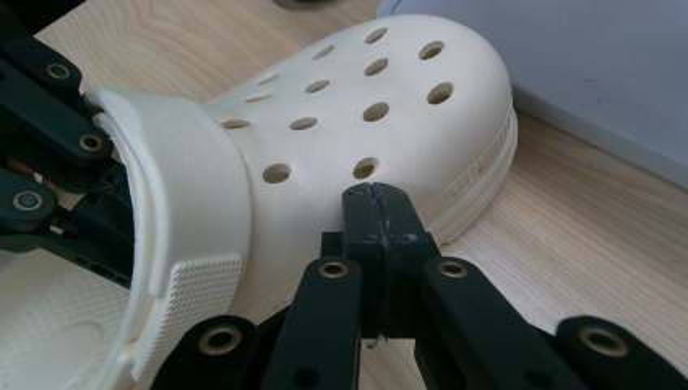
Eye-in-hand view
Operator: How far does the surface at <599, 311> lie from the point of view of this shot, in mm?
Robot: 132 mm.
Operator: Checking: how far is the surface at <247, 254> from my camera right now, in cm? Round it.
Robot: 8 cm.
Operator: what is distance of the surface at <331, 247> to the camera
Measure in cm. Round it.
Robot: 9 cm.
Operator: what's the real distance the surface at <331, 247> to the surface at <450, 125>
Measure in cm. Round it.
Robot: 5 cm.
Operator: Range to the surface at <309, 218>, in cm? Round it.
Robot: 9 cm.
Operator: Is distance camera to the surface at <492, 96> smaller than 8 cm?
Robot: No.
